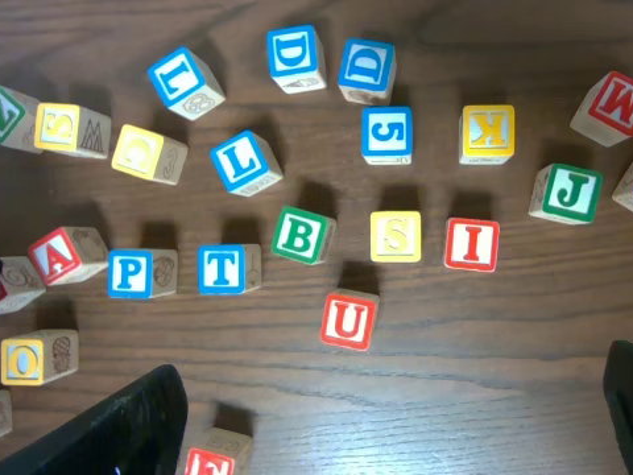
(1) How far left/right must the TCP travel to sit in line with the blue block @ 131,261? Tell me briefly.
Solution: About 16.0 centimetres to the left.
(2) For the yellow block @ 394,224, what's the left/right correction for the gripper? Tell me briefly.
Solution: 0.7 centimetres to the right or so.
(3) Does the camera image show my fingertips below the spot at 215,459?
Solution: No.
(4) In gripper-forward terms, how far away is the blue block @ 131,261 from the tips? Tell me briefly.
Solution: 16.7 centimetres along the approach axis.
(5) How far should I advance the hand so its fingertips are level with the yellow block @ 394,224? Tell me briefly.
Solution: Roughly 16.5 centimetres.
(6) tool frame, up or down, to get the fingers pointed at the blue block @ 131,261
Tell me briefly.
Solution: You'd move down.
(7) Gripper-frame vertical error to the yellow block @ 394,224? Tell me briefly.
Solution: Move the gripper 3.0 centimetres down.
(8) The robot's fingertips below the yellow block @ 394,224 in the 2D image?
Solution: Yes.
